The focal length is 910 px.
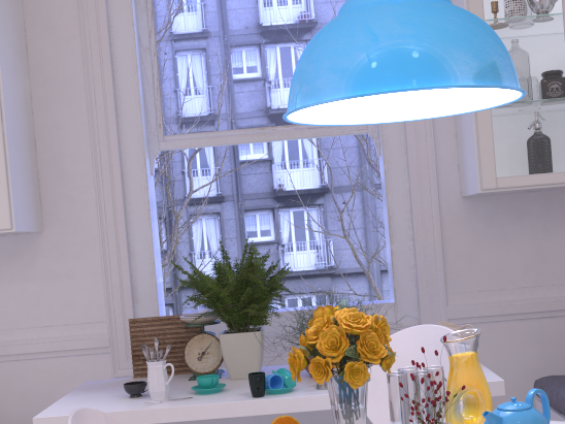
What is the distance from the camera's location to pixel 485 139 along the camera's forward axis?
11.5 ft

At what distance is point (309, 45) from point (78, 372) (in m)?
2.31

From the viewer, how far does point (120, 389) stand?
3.35m

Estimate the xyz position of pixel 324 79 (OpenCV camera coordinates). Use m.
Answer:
(0.09, -0.28, 1.99)

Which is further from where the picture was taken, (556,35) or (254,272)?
(556,35)

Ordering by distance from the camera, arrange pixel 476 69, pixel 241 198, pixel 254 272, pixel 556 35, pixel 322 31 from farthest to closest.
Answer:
pixel 241 198 → pixel 556 35 → pixel 254 272 → pixel 322 31 → pixel 476 69

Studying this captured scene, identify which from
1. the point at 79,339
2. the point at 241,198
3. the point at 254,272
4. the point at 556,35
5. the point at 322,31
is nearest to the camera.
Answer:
the point at 322,31

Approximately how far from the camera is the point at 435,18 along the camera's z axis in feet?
6.45

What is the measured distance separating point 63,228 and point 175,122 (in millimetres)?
679

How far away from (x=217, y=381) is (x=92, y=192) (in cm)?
122

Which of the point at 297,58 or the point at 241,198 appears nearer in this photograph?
the point at 297,58

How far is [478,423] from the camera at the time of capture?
1.95 m

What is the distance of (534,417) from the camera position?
1.77 m

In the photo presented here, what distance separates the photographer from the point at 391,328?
12.9 ft

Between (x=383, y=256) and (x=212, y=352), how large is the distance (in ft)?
12.9

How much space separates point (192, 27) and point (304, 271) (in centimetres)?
346

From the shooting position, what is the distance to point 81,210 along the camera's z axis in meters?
3.93

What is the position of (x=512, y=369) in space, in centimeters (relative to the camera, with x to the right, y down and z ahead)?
(99, 68, 389)

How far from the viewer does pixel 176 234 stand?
206 inches

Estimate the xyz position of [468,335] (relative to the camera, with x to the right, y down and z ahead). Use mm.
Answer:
(413, 274, 2012)

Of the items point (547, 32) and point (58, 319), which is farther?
point (58, 319)

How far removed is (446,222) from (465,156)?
1.05 feet

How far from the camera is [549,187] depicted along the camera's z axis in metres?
3.52
